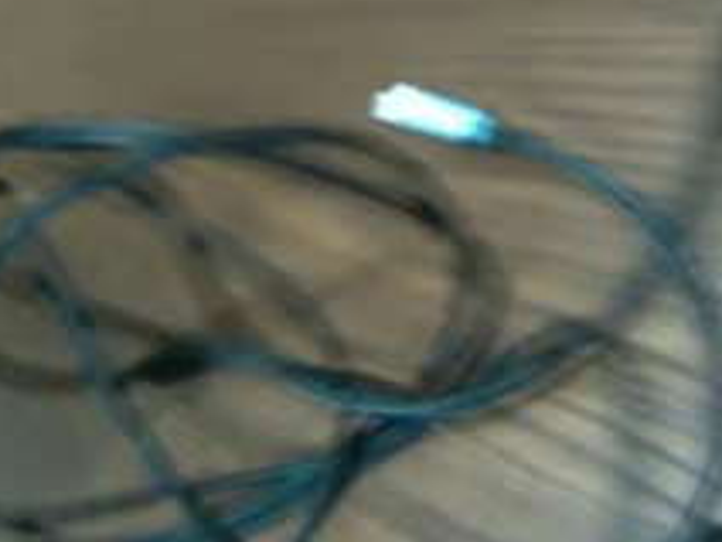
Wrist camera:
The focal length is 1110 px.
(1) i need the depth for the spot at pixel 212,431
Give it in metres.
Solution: about 0.373m
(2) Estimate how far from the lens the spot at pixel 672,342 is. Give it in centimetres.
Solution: about 29.7cm
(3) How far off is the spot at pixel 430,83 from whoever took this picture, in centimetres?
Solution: about 36.3cm
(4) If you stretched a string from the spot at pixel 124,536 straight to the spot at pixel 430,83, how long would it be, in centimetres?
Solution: about 18.4cm
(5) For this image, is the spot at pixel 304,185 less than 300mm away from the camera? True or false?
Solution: false
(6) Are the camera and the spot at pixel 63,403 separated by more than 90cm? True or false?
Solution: false
